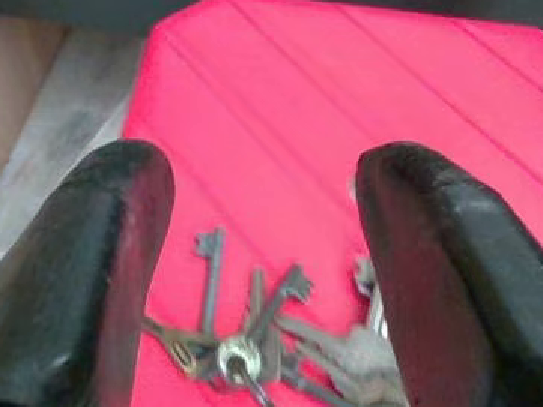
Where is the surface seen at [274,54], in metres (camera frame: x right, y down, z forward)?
(0.001, -0.081, 0.328)

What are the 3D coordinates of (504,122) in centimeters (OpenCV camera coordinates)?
(12.0, -4.2, 32.1)

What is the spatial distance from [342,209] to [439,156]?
19.7 centimetres

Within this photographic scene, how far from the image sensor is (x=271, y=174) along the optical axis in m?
0.29

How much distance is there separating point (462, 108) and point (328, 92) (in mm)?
70

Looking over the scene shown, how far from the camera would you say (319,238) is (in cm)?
27.6

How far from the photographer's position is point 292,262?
269mm

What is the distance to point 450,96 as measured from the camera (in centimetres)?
32.6

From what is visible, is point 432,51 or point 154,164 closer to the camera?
point 154,164

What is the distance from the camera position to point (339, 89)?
0.32m

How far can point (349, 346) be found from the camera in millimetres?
247

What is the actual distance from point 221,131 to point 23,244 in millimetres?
240

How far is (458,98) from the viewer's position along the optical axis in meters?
0.33

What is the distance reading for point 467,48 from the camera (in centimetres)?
34.3

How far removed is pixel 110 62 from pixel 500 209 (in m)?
0.87

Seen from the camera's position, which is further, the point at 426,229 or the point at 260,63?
the point at 260,63

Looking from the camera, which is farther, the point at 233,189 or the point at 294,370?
the point at 233,189

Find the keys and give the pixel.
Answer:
(277, 349)

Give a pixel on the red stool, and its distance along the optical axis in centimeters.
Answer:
[390, 101], 32.0 centimeters
